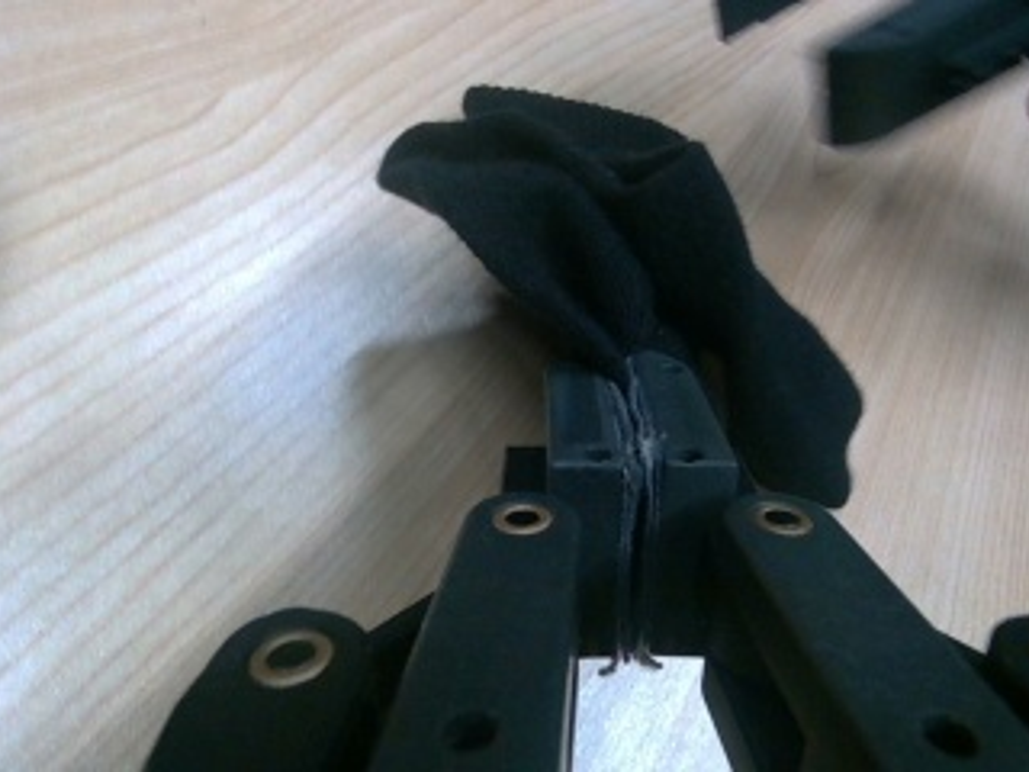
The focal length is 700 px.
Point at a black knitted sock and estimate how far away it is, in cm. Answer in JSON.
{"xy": [583, 197], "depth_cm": 11.5}
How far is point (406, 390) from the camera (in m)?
0.143
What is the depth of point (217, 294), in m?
0.140
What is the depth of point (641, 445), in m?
0.088
